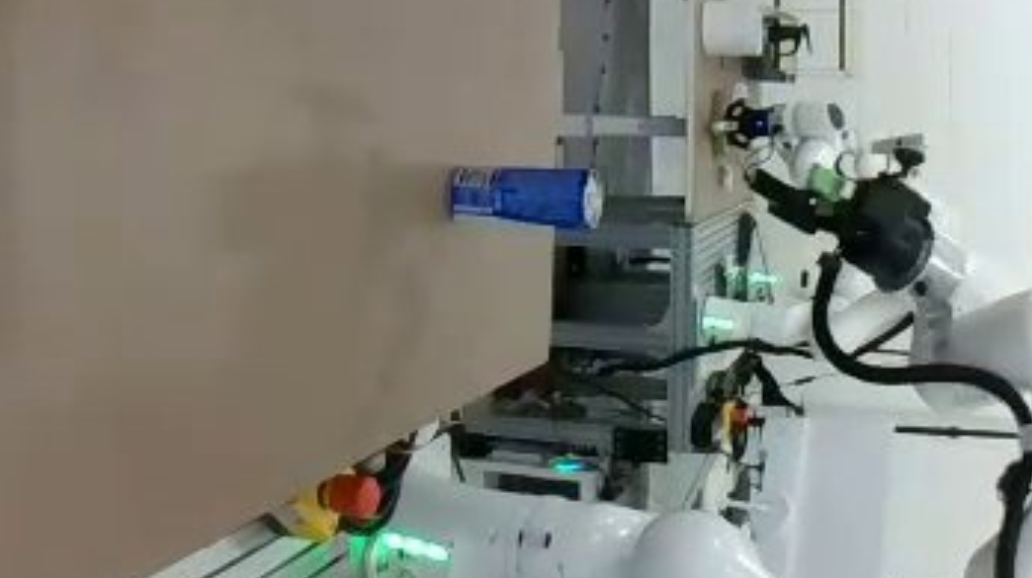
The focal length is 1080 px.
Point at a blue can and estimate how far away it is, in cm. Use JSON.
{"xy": [505, 194], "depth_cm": 94.3}
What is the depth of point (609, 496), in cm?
304.8
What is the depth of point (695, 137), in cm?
267.8
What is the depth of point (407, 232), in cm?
88.8
